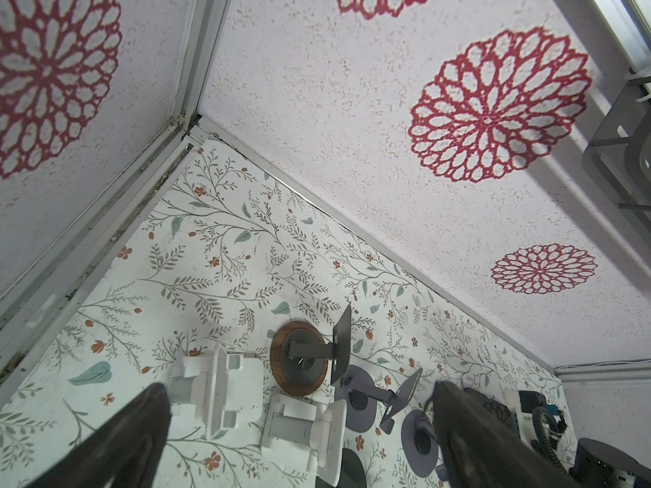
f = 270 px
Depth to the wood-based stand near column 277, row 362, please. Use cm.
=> The wood-based stand near column 277, row 362 sits about 36.3 cm away.
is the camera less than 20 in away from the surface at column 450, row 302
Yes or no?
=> no
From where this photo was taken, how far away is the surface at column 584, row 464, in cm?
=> 36.3 cm.
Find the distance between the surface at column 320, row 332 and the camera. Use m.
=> Around 0.428 m.
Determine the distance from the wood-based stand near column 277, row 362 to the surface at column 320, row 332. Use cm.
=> Just about 8.8 cm.
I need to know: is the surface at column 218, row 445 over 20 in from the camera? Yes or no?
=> no
